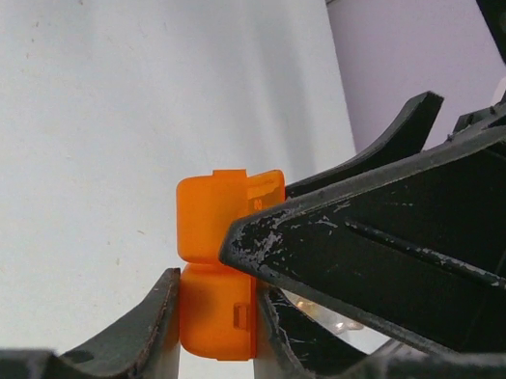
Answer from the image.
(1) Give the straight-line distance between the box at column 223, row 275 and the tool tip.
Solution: around 2.5 centimeters
